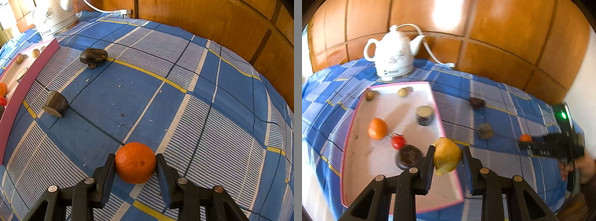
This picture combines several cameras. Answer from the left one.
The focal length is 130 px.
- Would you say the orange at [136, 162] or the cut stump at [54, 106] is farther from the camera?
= cut stump
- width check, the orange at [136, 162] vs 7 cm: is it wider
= no
